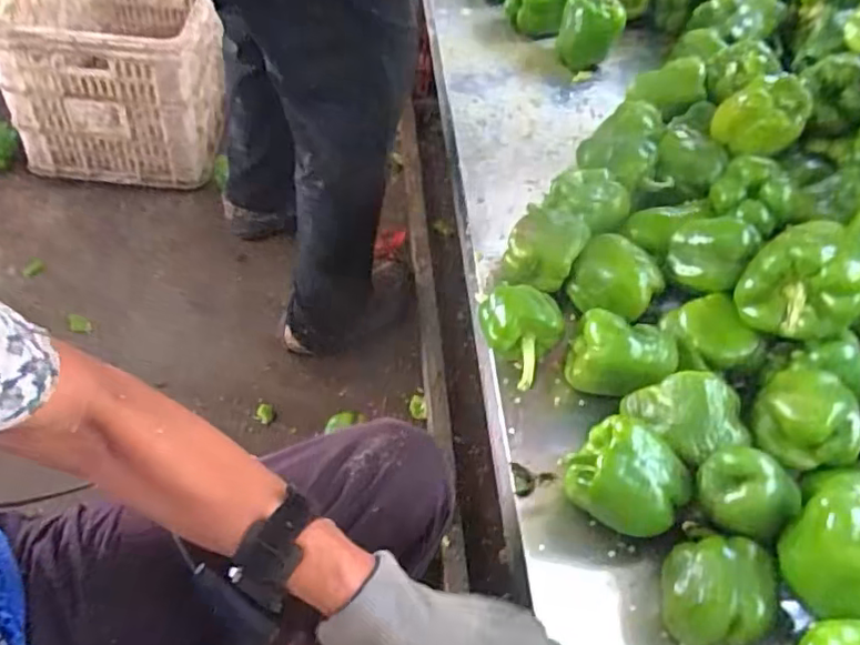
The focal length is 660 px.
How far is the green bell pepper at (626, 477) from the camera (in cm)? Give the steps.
Edges: (572, 453), (673, 527)
True span: about 9.5 cm
Apparent span = sqrt((673 - 572)^2 + (527 - 453)^2) = 125 px
Depth = focal length * true span / apparent span = 660 * 9.5 / 125 = 50.2 cm
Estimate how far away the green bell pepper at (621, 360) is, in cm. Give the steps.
Edges: (565, 358), (680, 358)
True span: about 9.9 cm
Apparent span = 680 - 565 = 115 px
Depth = focal length * true span / apparent span = 660 * 9.9 / 115 = 56.8 cm
